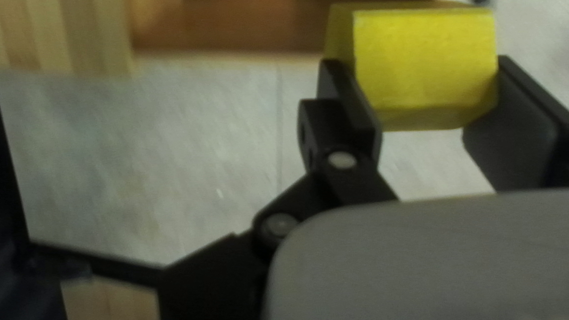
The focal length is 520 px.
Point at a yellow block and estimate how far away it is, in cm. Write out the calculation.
Pixel: (414, 45)
Edge pixels: (350, 67), (497, 65)
Apparent size = √((497 - 350)² + (67 - 65)²) = 147 px
True size ≈ 4.1 cm
Distance = focal length · true size / apparent size = 520 · 4.1 / 147 = 14.5 cm
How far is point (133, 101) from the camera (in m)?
0.496
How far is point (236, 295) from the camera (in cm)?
9.5
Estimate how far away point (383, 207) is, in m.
0.084
